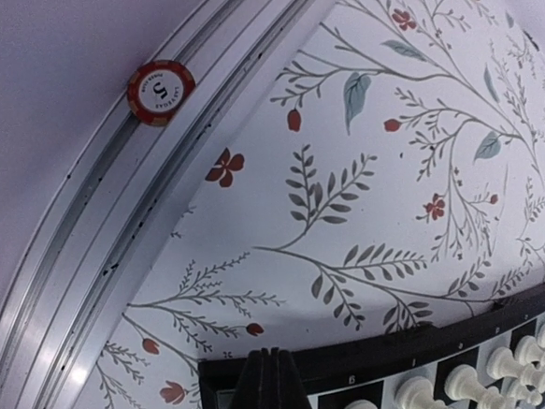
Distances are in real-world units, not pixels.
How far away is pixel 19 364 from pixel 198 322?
0.360 ft

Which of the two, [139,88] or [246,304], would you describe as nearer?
[246,304]

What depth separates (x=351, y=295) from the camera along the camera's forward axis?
5.42 inches

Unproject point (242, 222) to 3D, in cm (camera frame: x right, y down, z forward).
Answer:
(-1.2, 0.7, 12.8)

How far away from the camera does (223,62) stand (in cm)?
14.6

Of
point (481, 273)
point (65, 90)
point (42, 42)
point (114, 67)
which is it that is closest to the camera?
point (42, 42)

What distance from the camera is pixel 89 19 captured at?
0.316ft

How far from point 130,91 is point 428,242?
18.0cm

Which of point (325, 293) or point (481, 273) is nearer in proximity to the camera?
point (325, 293)

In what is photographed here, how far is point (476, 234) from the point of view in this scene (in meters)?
0.16

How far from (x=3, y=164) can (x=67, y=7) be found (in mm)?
65

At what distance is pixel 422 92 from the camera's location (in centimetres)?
15.1

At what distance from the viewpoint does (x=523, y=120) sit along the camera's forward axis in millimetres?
174

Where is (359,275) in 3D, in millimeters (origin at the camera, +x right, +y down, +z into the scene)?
(39, 32, 139)

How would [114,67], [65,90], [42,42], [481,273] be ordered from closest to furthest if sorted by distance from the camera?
[42,42] < [65,90] < [114,67] < [481,273]

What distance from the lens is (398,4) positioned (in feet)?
0.50

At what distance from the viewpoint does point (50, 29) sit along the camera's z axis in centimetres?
8.1

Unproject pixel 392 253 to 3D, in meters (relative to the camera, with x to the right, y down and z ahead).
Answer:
(0.057, 0.023, 0.143)

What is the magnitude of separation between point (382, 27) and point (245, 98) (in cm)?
8.8

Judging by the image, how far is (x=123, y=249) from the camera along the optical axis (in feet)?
0.42

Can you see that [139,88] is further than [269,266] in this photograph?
Yes

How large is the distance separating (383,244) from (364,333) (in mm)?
43

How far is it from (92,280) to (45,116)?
0.246 ft
